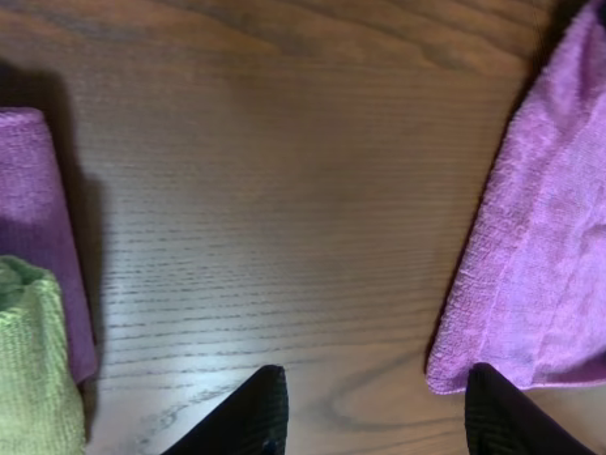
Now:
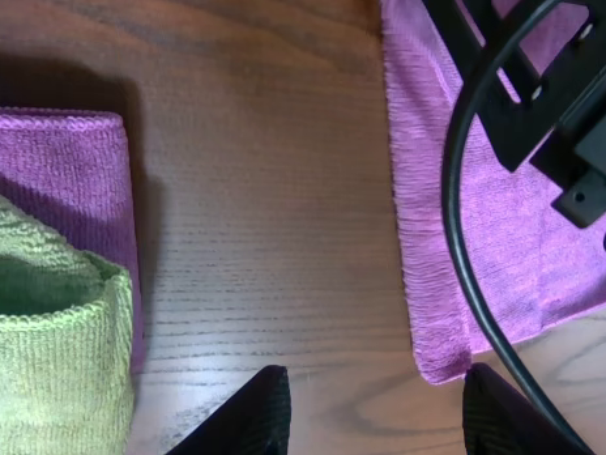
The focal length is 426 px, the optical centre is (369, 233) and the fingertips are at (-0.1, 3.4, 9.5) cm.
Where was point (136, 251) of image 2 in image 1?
[75, 253]
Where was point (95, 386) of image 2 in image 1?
[27, 397]
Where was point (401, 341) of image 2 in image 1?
[379, 334]
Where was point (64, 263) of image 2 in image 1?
out of view
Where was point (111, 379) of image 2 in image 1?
[46, 389]
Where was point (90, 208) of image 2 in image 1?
[11, 210]
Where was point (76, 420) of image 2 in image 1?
[15, 433]
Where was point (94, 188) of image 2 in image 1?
[13, 189]
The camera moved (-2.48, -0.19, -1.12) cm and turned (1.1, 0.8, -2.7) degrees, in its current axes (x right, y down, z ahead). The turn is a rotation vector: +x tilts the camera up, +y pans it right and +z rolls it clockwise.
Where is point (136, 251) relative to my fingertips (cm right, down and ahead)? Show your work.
In image 1: (75, 253)
Lens distortion: small
Without the rotation = (75, 253) rotated by (-1.1, -0.8, 2.7) degrees = (65, 247)
Parallax in x = 65 - 136 = -71 px
Pixels from centre = 65 - 369 = -304 px
Depth = (focal length · move right - pixels from centre · move ahead) / parallax = (426 · (-2.48) - (-304) · (-1.12)) / (-71) = (-1056.48 - 340.48) / (-71) = -1396.96 / (-71) = 19.7 cm
Right of the camera = (x - centre x) · depth / focal length = (136 - 369) · 19.7 / 426 = -10.8 cm
Down from the camera = (y - centre y) · depth / focal length = (251 - 233) · 19.7 / 426 = 0.8 cm
Offset = (right, down, depth) - fingertips = (-10.8, 0.8, 19.7) - (-0.1, 3.4, 9.5) = (-10.7, -2.6, 10.2) cm
Between the fingers? no
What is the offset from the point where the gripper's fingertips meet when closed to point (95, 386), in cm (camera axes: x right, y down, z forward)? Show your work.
In image 1: (27, 397)
Lens distortion: small
Without the rotation = (27, 397) rotated by (-1.1, -0.8, 2.7) degrees = (7, 392)
Parallax in x = 7 - 95 = -88 px
Pixels from centre = 7 - 369 = -362 px
Depth = (focal length · move right - pixels from centre · move ahead) / parallax = (426 · (-2.48) - (-362) · (-1.12)) / (-88) = (-1056.48 - 405.44) / (-88) = -1461.92 / (-88) = 16.6 cm
Right of the camera = (x - centre x) · depth / focal length = (95 - 369) · 16.6 / 426 = -10.7 cm
Down from the camera = (y - centre y) · depth / focal length = (386 - 233) · 16.6 / 426 = 6.0 cm
Offset = (right, down, depth) - fingertips = (-10.7, 6.0, 16.6) - (-0.1, 3.4, 9.5) = (-10.6, 2.6, 7.1) cm
Between the fingers? no
